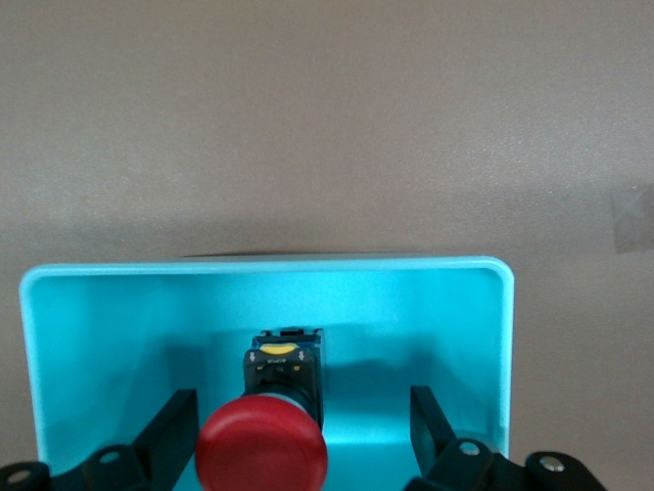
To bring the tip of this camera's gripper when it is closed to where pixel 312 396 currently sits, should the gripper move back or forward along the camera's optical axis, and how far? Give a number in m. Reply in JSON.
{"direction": "back", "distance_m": 0.020}

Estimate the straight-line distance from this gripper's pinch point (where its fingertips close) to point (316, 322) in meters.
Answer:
0.04

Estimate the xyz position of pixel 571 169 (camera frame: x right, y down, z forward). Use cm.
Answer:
(10.8, -3.6, 17.6)

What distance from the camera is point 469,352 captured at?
5.57 inches

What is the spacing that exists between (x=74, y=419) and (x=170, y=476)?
0.04m

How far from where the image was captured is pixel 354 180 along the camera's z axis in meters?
0.18

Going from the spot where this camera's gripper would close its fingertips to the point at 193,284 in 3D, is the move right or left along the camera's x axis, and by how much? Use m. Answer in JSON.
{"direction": "left", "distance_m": 0.054}

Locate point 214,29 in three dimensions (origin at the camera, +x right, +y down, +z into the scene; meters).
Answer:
(-0.052, -0.098, 0.174)

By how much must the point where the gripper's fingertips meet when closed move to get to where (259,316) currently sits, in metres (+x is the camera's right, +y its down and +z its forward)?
(-0.023, -0.031, 0.024)

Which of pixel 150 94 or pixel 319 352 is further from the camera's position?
pixel 150 94

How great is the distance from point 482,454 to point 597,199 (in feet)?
0.44

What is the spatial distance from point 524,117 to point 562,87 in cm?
2.0

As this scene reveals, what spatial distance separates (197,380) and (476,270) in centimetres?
14.1

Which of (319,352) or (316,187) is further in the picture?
(316,187)

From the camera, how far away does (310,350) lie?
149 mm

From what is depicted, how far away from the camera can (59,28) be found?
176mm

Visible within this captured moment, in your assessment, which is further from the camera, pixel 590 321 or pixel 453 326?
pixel 590 321

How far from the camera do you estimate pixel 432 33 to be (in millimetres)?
172

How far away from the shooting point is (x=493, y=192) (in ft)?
0.58

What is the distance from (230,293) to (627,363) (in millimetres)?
191

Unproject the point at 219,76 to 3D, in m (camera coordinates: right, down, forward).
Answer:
(-0.050, -0.078, 0.177)

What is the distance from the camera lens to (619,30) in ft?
0.56

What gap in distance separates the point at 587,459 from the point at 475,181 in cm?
14.6

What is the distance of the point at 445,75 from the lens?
17.4cm

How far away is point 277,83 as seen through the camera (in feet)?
0.58
